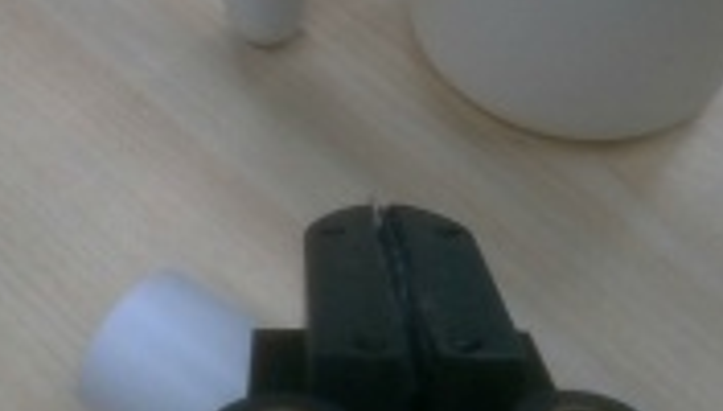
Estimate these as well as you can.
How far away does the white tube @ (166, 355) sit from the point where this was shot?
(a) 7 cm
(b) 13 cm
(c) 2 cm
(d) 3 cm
b
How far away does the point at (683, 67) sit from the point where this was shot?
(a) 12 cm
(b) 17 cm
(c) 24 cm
b
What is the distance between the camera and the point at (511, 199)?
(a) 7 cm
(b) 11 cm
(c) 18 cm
c
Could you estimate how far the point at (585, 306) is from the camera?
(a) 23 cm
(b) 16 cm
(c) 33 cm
b
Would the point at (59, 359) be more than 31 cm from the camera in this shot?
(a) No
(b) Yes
a
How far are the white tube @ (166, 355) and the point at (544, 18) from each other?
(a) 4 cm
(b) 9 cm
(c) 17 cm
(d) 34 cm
b
